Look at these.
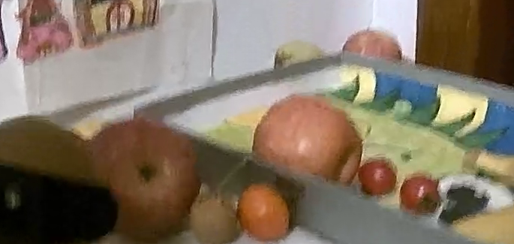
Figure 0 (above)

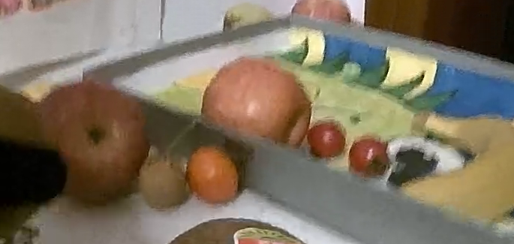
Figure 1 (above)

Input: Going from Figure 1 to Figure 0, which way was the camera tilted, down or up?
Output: up
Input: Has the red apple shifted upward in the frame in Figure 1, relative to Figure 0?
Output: yes
